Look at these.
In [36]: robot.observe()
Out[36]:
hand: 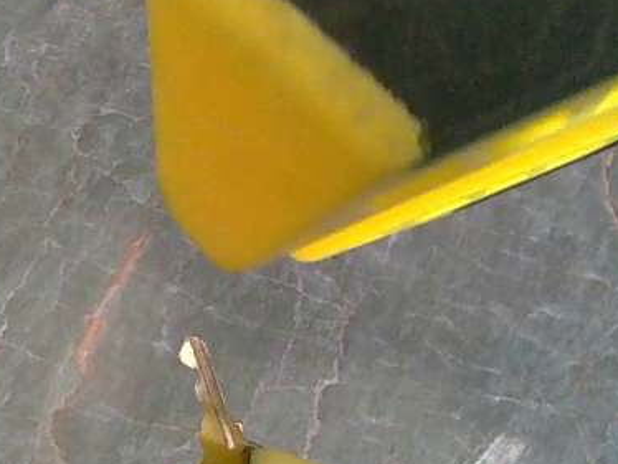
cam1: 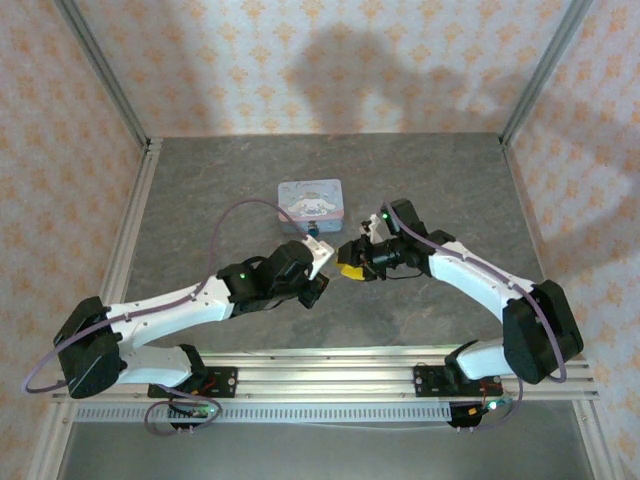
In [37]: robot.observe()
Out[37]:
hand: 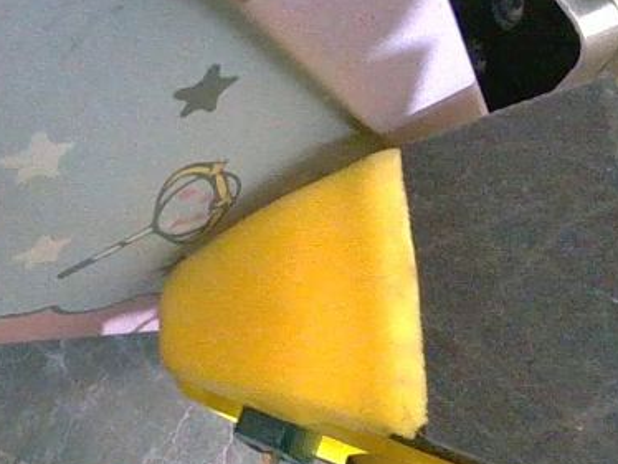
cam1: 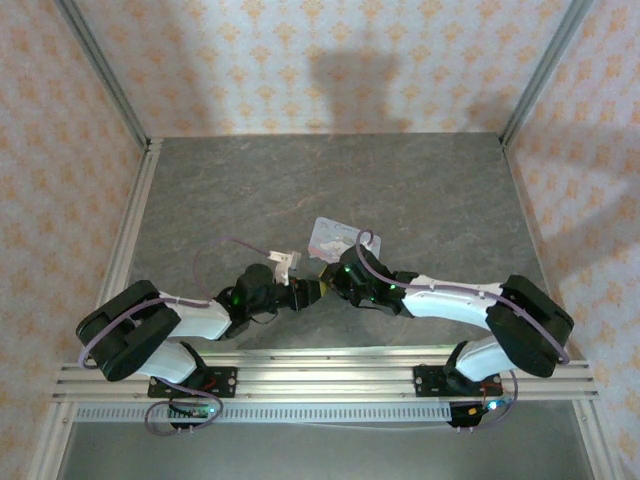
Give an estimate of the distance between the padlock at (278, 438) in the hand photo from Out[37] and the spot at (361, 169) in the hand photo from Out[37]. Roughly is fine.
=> 37mm
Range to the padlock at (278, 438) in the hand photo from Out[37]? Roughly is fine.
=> 86mm
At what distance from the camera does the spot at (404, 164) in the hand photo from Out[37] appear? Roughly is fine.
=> 82mm
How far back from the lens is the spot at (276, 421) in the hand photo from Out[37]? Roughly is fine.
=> 86mm
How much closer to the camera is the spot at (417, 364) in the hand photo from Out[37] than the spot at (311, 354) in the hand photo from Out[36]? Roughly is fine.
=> 163mm
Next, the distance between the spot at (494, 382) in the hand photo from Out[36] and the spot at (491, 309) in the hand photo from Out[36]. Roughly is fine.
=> 28mm
